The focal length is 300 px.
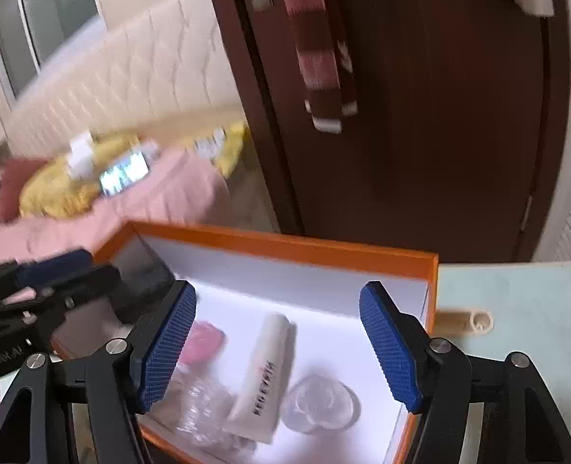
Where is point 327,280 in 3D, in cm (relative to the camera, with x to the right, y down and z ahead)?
(2.5, 2.9, 17.4)

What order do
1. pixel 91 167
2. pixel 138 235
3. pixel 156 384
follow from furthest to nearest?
pixel 91 167, pixel 138 235, pixel 156 384

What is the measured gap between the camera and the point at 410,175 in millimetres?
673

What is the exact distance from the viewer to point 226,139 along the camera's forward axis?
71.2 cm

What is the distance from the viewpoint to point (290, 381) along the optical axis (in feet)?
0.547

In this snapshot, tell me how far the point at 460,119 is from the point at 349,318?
0.568 metres

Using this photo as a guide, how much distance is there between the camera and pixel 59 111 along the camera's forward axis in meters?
0.924

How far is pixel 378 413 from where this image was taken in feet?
0.454

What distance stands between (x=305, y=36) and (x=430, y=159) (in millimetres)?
395

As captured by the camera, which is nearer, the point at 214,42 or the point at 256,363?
the point at 256,363

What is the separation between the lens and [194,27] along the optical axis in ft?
1.903

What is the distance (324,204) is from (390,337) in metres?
0.750

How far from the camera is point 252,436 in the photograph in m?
0.140

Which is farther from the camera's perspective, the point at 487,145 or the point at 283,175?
the point at 283,175

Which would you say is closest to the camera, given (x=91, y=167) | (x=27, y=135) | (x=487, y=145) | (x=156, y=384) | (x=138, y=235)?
(x=156, y=384)

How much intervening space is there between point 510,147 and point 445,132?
17.3 centimetres

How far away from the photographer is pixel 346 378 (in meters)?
0.161

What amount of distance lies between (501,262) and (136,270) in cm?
92.2

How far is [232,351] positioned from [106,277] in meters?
0.097

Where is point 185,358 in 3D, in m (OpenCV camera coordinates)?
(-0.070, 0.092, 0.193)

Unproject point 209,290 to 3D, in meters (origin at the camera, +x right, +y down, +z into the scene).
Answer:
(-0.062, 0.050, 0.240)

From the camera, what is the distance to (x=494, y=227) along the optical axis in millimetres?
668

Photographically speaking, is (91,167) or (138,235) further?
(91,167)
